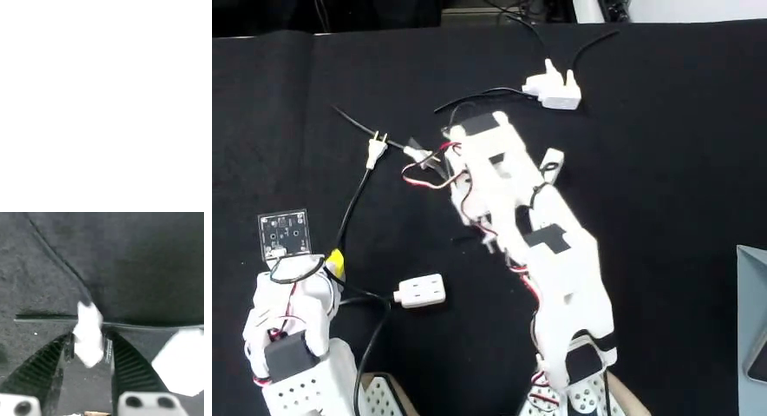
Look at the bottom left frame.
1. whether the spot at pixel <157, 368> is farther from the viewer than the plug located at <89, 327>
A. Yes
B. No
A
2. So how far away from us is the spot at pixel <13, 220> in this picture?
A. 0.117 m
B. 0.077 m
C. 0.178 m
B
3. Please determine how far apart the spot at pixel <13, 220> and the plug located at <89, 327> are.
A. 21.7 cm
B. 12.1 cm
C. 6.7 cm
C
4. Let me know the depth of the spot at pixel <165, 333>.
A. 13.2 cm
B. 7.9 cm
A
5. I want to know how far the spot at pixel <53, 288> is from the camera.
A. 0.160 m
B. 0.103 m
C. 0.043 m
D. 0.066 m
B
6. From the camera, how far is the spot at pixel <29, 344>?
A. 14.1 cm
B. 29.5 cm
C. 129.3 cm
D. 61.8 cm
A
